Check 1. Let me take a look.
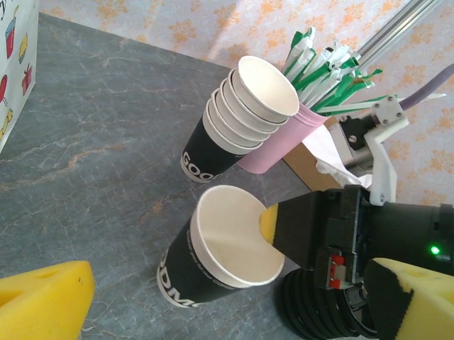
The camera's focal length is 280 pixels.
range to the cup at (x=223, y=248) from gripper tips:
6 in.
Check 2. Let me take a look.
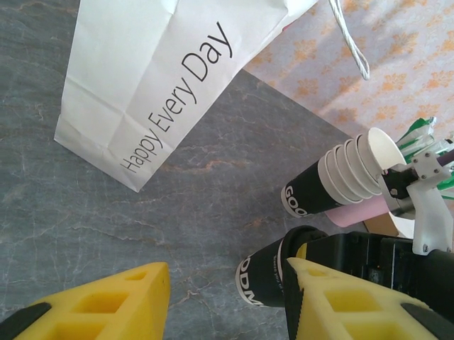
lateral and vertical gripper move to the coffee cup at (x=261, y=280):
Right: 2 in, down: 7 in.
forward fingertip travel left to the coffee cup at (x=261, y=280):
6 in.
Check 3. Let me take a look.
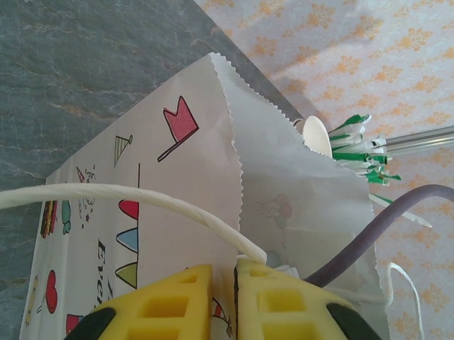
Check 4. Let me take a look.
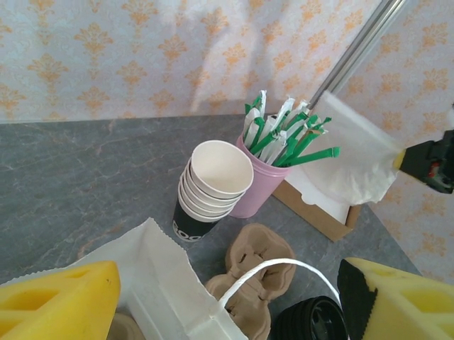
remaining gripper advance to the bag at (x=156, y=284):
3 in.
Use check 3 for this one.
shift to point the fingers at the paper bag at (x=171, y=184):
Left: 1 in, up: 0 in.
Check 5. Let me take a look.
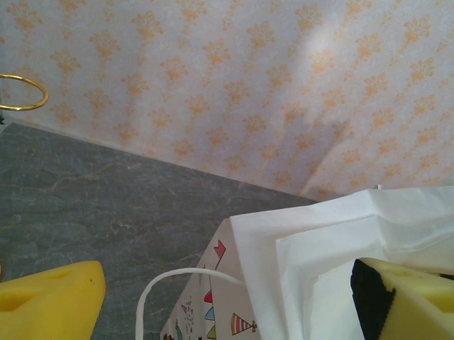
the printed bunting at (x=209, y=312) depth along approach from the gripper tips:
4 in.
